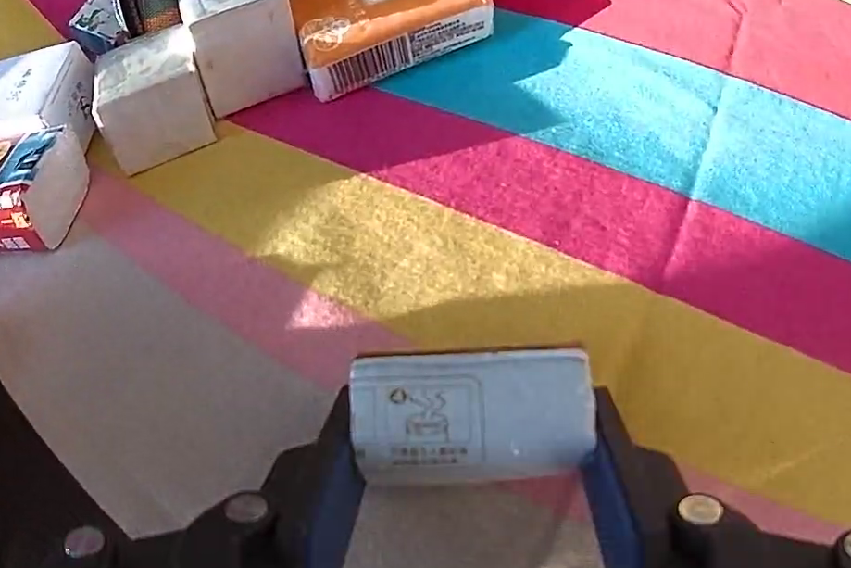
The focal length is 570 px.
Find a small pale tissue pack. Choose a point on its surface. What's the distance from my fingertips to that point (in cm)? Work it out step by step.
Where the fingertips would meet: at (480, 414), depth ≈ 12.9 cm
Small pale tissue pack: at (468, 405), depth ≈ 10.1 cm
Ahead = object depth - fingertip depth = 10.1 - 12.9 = -2.8 cm
Right of the fingertips ≈ -0.2 cm
Down from the fingertips ≈ -1.0 cm
Straight-line distance = √(ahead² + right² + down²) = √((-2.8)² + (-0.2)² + (-1.0)²) = 3.0 cm
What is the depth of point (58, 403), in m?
0.125
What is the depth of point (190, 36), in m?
0.175
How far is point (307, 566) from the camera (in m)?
0.069
